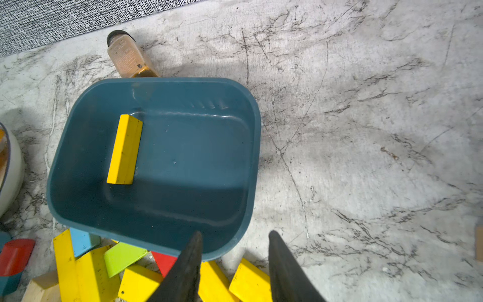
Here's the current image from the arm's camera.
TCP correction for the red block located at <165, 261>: 85 millimetres to the left, 119 millimetres down
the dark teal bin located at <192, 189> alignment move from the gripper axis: 59 millimetres to the left, 60 millimetres down
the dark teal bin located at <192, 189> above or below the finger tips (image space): above
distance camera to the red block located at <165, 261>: 204 millimetres
